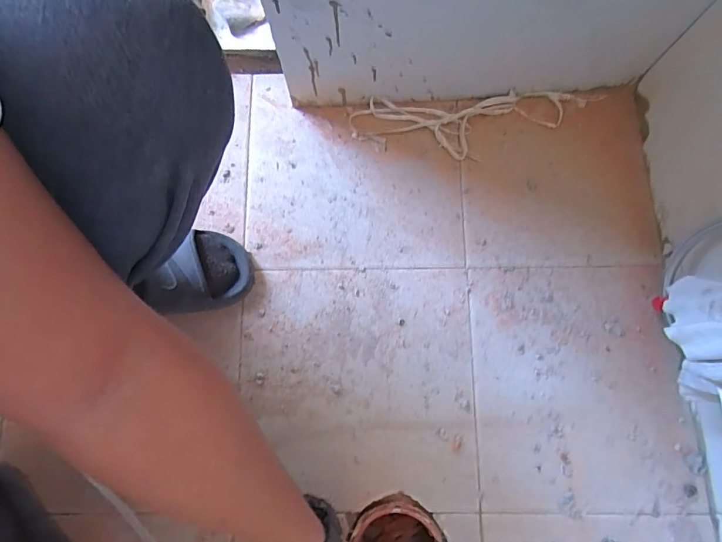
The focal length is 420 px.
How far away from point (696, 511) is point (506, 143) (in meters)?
0.524

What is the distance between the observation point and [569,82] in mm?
604

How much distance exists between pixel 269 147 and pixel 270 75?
125 mm

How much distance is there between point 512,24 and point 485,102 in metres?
0.131

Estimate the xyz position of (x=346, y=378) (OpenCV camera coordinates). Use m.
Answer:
(-0.018, 0.137, 0.542)

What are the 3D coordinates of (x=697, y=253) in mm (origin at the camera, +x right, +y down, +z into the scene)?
(394, -20, 495)

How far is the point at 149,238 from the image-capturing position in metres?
0.244

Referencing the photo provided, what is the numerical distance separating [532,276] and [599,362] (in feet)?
0.445

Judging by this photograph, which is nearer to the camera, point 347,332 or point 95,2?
point 95,2

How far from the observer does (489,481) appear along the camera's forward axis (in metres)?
0.521

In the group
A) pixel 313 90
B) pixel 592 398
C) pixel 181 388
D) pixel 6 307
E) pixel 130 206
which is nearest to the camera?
pixel 6 307

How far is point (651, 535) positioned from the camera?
50.7 cm

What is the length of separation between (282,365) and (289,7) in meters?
0.418

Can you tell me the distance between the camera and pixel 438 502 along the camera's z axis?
51.9 cm

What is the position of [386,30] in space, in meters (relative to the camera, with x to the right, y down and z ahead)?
(0.030, -0.280, 0.495)

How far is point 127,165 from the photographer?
0.667 ft

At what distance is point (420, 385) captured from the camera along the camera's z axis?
1.781ft

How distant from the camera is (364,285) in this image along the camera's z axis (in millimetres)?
570

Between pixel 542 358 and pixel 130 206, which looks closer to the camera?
pixel 130 206

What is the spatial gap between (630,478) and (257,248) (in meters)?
0.556

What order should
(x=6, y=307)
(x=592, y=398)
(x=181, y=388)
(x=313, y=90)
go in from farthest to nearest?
(x=313, y=90)
(x=592, y=398)
(x=181, y=388)
(x=6, y=307)

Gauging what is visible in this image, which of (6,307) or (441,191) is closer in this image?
(6,307)

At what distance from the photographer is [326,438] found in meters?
0.532
